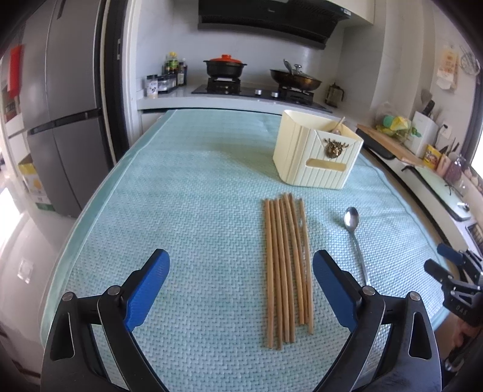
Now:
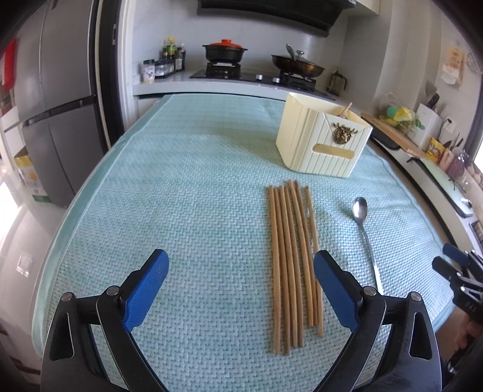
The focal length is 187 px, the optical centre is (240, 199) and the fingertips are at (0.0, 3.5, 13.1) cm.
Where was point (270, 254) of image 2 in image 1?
[265, 260]
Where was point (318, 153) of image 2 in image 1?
[311, 167]
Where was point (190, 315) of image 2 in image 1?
[193, 312]
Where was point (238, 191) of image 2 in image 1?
[236, 204]
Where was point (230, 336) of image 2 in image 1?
[228, 331]
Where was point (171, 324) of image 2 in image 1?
[175, 320]
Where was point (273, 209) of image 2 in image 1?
[268, 220]
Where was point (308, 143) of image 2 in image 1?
[302, 158]
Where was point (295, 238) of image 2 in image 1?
[288, 245]
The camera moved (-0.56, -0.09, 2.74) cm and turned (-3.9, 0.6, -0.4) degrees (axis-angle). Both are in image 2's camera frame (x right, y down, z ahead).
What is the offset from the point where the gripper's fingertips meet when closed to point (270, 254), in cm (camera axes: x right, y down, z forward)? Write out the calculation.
Same point in image 1: (265, 260)
Lens distortion: small
With the camera's turn undone = (265, 260) rotated by (3.9, -0.6, 0.4) degrees = (262, 246)
Disparity in x = 262 - 270 = -8 px, too small to triangulate
Depth by eye ~ 20.9 cm
Right of the camera ~ 3.5 cm
Down from the camera ~ 6.4 cm
From the fingertips = (right, down, depth) - fingertips = (3.5, 6.4, 20.9) - (0.0, 3.5, 13.1) = (3.5, 2.9, 7.8) cm
If I closed now, would that point be between the fingertips? no
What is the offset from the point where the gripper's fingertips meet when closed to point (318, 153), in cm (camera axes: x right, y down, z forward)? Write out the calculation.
Same point in image 1: (311, 167)
Lens distortion: small
With the camera's turn undone = (311, 167) rotated by (3.9, -0.6, 0.4) degrees = (310, 154)
Disparity in x = 310 - 318 = -8 px, too small to triangulate
Depth by eye ~ 30.7 cm
Right of the camera ~ 14.1 cm
Down from the camera ~ -8.3 cm
From the fingertips = (right, down, depth) - fingertips = (14.1, -8.3, 30.7) - (0.0, 3.5, 13.1) = (14.1, -11.8, 17.6) cm
If I closed now, would that point be between the fingertips? no
